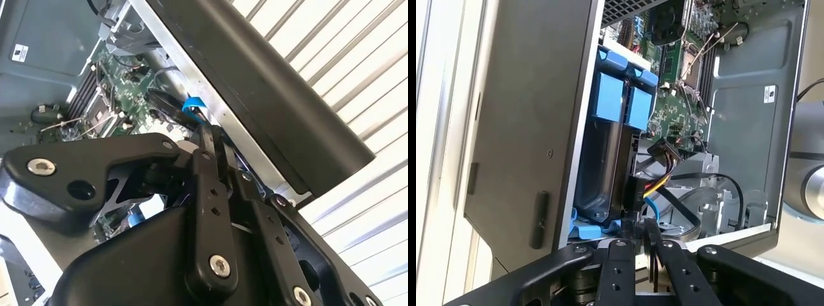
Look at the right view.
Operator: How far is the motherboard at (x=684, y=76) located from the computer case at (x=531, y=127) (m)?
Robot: 0.350 meters
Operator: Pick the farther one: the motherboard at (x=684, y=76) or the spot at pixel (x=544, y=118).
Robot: the motherboard at (x=684, y=76)
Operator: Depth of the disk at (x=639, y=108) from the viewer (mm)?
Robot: 174 millimeters
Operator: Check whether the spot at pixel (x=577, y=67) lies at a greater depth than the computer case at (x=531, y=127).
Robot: no
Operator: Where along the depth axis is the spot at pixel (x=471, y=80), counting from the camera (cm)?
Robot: 24.6 centimeters
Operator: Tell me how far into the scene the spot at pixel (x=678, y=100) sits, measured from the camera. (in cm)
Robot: 43.7 centimeters
